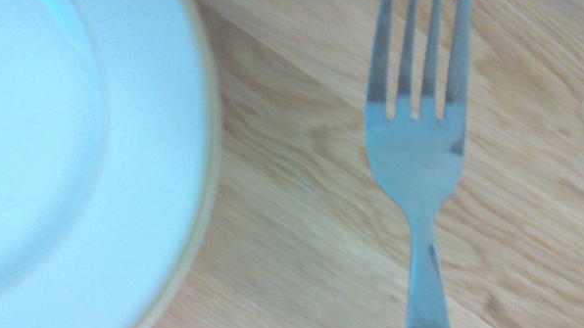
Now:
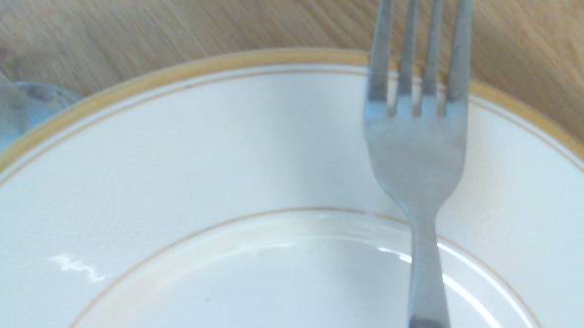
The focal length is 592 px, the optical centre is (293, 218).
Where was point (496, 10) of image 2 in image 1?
out of view
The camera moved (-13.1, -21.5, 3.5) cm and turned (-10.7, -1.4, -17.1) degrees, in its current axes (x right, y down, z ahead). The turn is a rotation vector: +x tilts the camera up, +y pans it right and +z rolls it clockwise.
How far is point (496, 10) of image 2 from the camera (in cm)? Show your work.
Same point in image 1: out of view, so can't triangulate
Depth ≈ 17.8 cm
